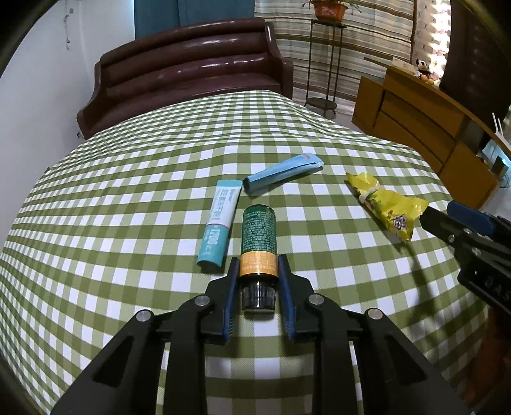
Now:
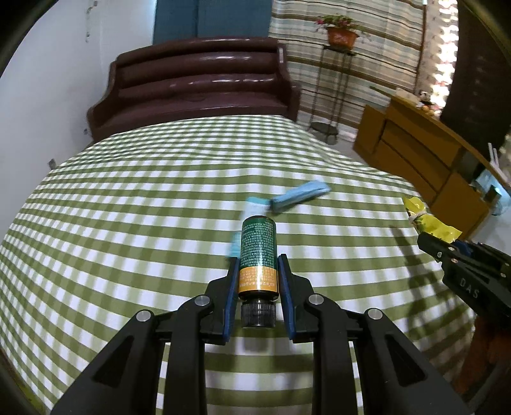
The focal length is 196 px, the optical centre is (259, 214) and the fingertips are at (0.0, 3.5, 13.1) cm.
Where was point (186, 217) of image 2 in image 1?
[178, 211]
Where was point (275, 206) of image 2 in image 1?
[254, 187]
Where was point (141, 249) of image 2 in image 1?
[131, 256]
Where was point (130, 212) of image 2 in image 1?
[117, 213]
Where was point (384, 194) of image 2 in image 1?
[389, 165]
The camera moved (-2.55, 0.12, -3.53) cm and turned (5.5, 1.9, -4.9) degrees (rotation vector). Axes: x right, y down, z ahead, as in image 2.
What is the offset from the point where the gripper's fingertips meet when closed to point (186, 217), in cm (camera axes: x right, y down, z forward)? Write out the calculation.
In image 1: (178, 211)
Lens distortion: too large to triangulate
Depth by eye ≈ 19.9 cm
Right of the camera ≈ -7.8 cm
Down from the camera ≈ 0.4 cm
Offset = (right, down, depth) - fingertips = (-7.8, 0.4, 19.9) - (0.0, 3.5, 13.1) = (-7.8, -3.1, 6.8) cm
Between the fingers? no
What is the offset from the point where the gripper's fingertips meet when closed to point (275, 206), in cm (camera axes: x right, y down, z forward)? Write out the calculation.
In image 1: (254, 187)
Lens distortion: small
Without the rotation = (254, 187) rotated by (-5.5, -1.9, 4.9) degrees = (249, 205)
Disparity in x = 249 - 275 = -26 px
Pixels from centre = 249 - 259 = -10 px
Depth = (focal length * move right - pixels from centre * move ahead) / disparity = (196 * (-2.55) - (-10) * (-3.53)) / (-26) = (-499.8 - 35.3) / (-26) = -535.1 / (-26) = 20.6 cm
Right of the camera = (x - centre x) * depth / focal length = (275 - 259) * 20.6 / 196 = 1.7 cm
Down from the camera = (y - centre y) * depth / focal length = (206 - 214) * 20.6 / 196 = -0.8 cm
Offset = (right, down, depth) - fingertips = (1.7, -0.8, 20.6) - (0.0, 3.5, 13.1) = (1.7, -4.3, 7.5) cm
Between the fingers? no
